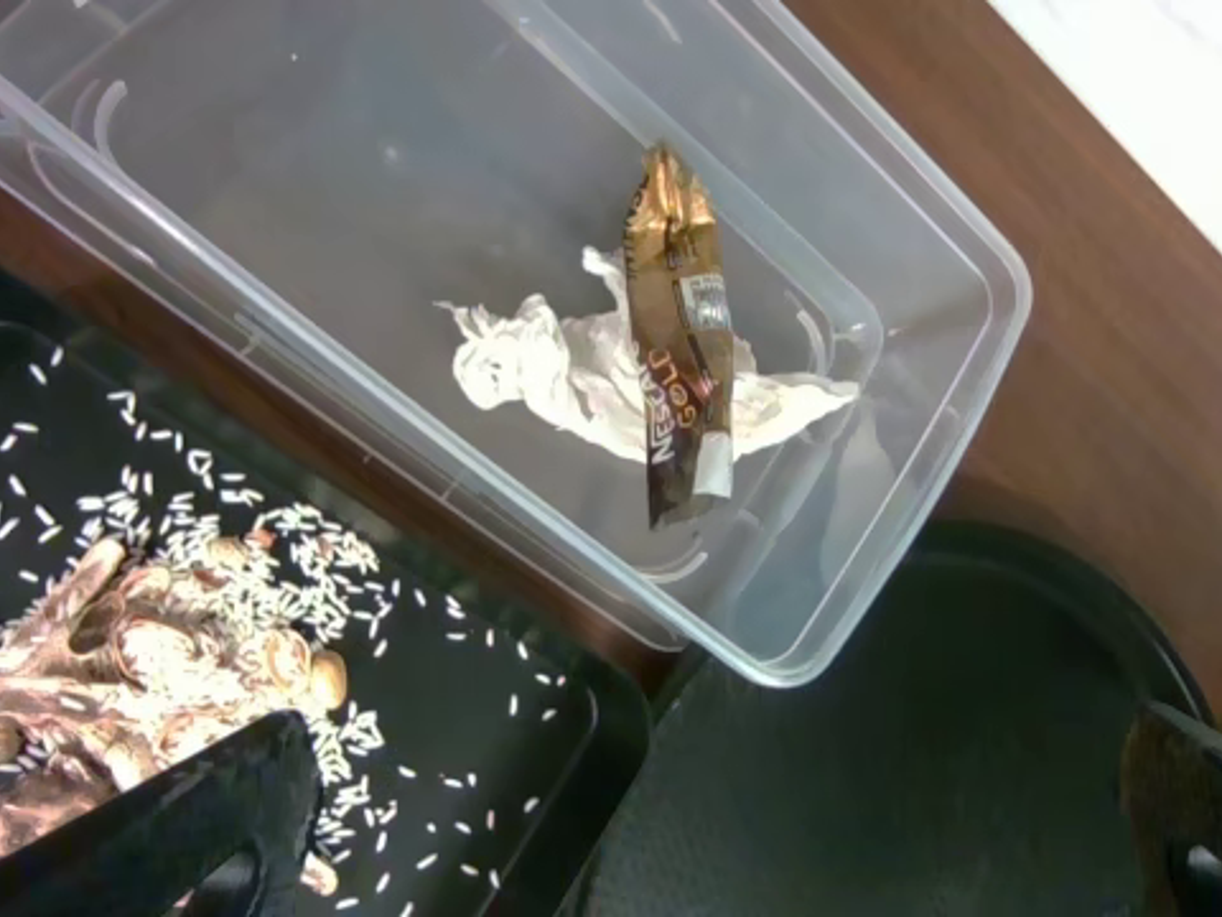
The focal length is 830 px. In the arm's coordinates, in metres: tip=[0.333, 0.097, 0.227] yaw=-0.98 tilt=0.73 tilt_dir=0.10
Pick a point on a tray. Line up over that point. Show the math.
Tray: pixel (505, 709)
Going straight down, the gripper lands at: (477, 648)
Error right in the picture ≈ 0.012 m
Error up in the picture ≈ -0.022 m
Picture right, in the arm's axes = (cos(yaw), sin(yaw)) = (cos(-0.98), sin(-0.98)) = (0.557, -0.830)
Picture up, in the arm's axes = (-sin(yaw), cos(yaw)) = (0.830, 0.557)
Move = error right * picture right + error up * picture up = 0.012 * (0.557, -0.830) + (-0.022) * (0.830, 0.557) = (-0.012, -0.022) m
New position = tip + move = (0.333, 0.097) + (-0.012, -0.022) = (0.321, 0.075) m
Length of the move = sqrt((-0.012)^2 + (-0.022)^2) = 0.025 m
Lined up to begin with (within 0.02 m)? 0.025 >= 0.02, so no
